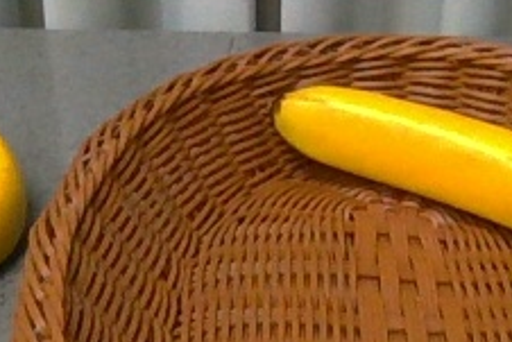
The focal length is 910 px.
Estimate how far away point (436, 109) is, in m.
0.40
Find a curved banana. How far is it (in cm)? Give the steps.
Position in the image: (449, 157)
Edge pixels: (459, 206), (492, 124)
Size in the image = √((492 − 459)² + (206 − 124)²) = 88 px
Real size ≈ 3.8 cm
Distance = focal length × real size / size in the image = 910 × 3.8 / 88 = 39.3 cm
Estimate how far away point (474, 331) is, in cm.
33.6
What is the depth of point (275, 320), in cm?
34.0
